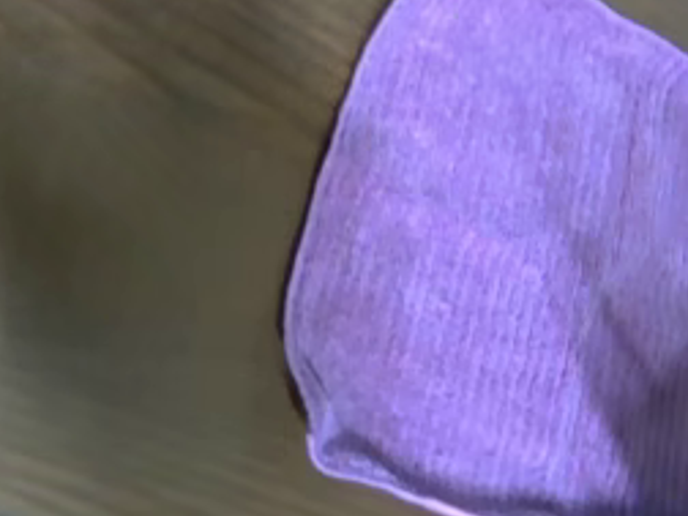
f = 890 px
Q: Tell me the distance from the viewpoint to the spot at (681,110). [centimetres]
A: 52.0 cm
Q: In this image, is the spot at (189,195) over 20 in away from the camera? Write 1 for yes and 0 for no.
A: 0
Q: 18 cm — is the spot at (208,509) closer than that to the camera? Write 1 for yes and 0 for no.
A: 0
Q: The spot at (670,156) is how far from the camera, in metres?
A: 0.511 m
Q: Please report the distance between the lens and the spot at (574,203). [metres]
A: 0.473 m
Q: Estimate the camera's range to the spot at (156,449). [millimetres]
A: 348 mm
